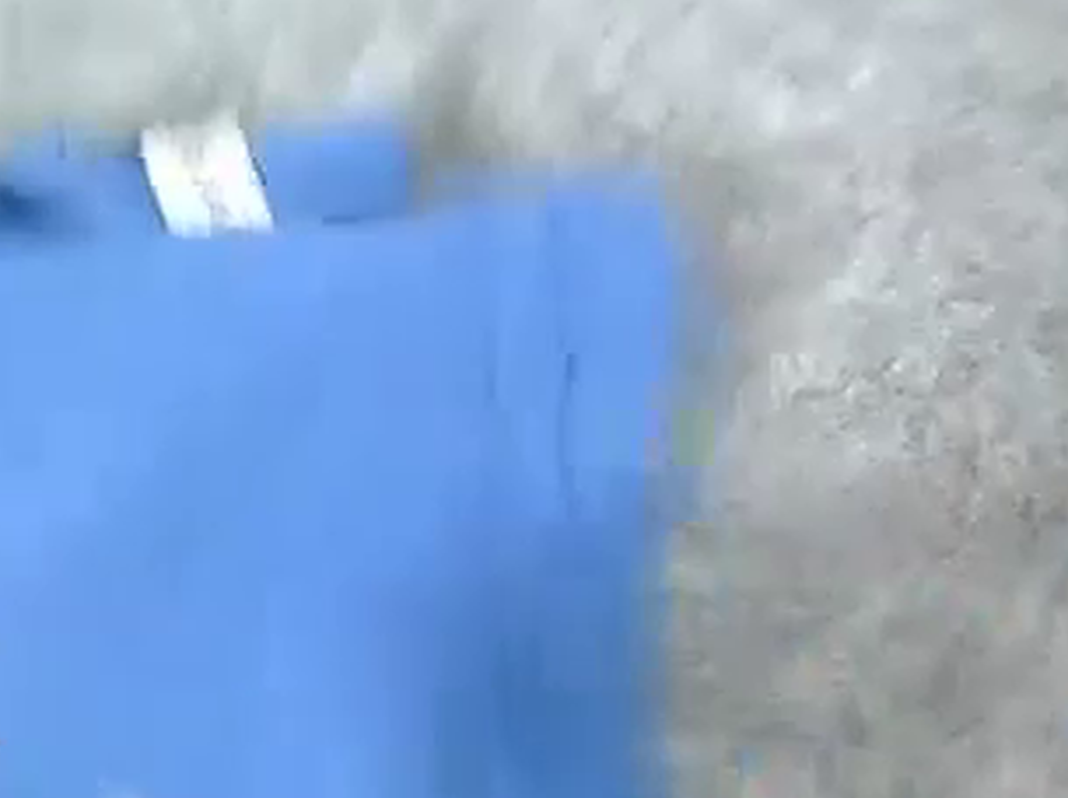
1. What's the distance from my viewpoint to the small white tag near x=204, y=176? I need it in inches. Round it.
Its depth is about 7 inches.
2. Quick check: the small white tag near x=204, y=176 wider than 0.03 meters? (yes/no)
no
